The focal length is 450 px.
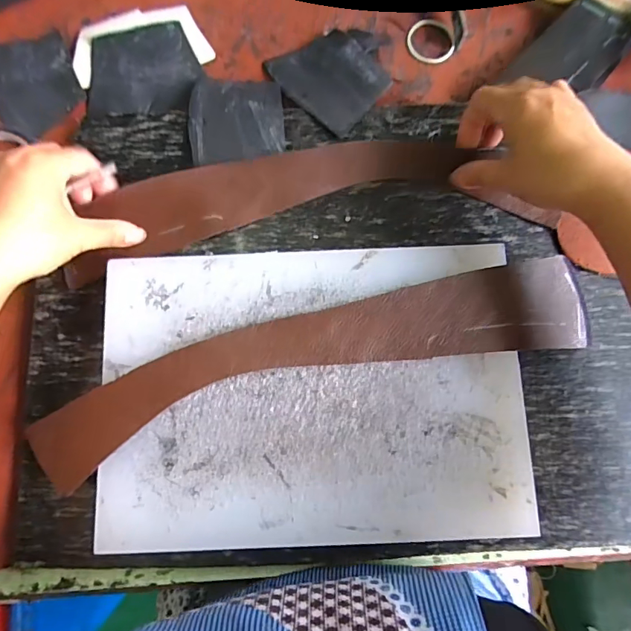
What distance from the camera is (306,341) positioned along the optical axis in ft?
1.03

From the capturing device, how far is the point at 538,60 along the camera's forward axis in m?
0.40

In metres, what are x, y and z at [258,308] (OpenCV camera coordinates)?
(-0.041, -0.005, 0.323)

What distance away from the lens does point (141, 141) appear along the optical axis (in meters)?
0.37

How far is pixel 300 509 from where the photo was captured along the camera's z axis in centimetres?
29.7

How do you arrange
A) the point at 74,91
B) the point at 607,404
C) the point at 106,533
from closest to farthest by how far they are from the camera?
the point at 106,533 → the point at 607,404 → the point at 74,91

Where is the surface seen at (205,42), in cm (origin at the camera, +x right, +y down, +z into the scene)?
(-9.9, -24.6, 40.1)

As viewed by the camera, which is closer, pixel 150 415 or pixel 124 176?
pixel 150 415

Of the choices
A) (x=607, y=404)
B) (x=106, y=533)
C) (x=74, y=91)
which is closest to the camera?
(x=106, y=533)

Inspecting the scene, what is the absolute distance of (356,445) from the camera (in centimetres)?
30.5

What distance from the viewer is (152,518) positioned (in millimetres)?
297

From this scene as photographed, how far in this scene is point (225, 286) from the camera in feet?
1.07

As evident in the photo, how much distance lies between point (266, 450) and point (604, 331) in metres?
0.28

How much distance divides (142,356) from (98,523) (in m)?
0.11

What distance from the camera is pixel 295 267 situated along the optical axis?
0.33 m

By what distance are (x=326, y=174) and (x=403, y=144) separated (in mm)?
69

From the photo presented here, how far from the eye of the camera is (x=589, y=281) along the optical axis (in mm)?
355

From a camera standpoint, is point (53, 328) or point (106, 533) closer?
point (106, 533)

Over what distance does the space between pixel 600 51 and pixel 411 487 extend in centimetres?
40.0

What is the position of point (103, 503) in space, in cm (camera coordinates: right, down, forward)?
(-14.3, 12.6, 29.9)

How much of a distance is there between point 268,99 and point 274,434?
0.28 m

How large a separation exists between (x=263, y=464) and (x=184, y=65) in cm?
34.6

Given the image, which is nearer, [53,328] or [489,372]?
[489,372]
